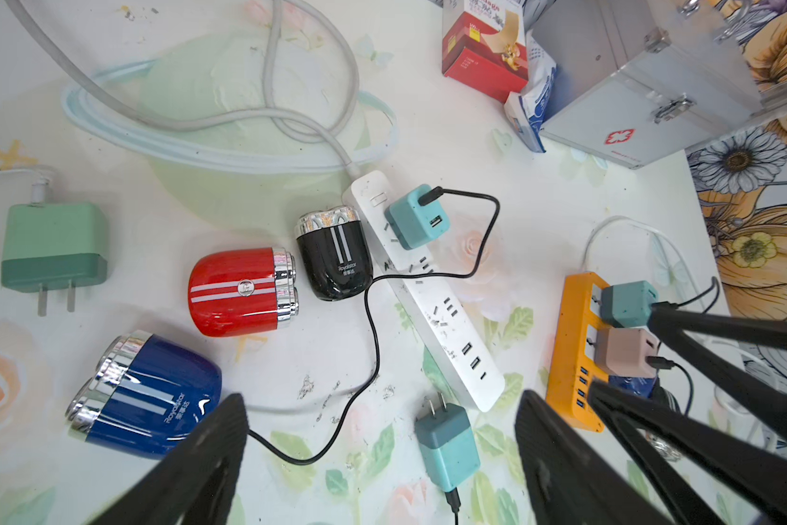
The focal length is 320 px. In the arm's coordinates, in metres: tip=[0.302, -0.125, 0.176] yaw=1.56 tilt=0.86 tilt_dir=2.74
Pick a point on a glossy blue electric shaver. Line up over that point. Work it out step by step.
Glossy blue electric shaver: at (148, 400)
Going straight down, the gripper lands at: (295, 367)
Offset right in the picture ≈ -0.086 m
Offset up in the picture ≈ -0.011 m
Picture right, in the arm's axes = (cos(yaw), sin(yaw)) = (cos(1.56), sin(1.56)) = (0.011, 1.000)
Picture up, in the arm's axes = (-sin(yaw), cos(yaw)) = (-1.000, 0.011)
Move = offset right × picture right + offset up × picture up = -0.086 × (0.011, 1.000) + (-0.011) × (-1.000, 0.011) = (0.010, -0.086) m
New position = tip + move = (0.302, -0.125) + (0.010, -0.086) = (0.312, -0.211) m
Distance to move = √(0.010² + (-0.086)²) = 0.087 m
Lined up before moving (within 0.02 m)? 0.087 ≥ 0.02, so no
